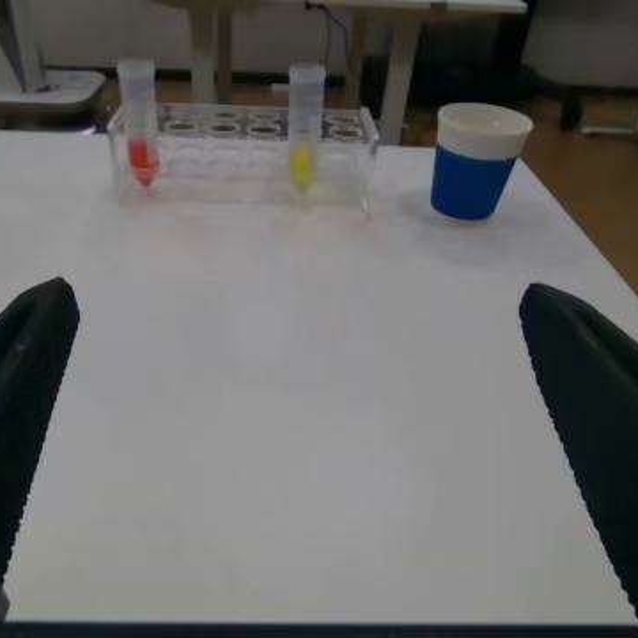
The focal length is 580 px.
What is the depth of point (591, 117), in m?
3.029
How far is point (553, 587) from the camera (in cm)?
26.7
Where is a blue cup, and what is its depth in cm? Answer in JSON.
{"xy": [482, 130], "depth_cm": 46.8}
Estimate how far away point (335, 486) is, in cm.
30.6
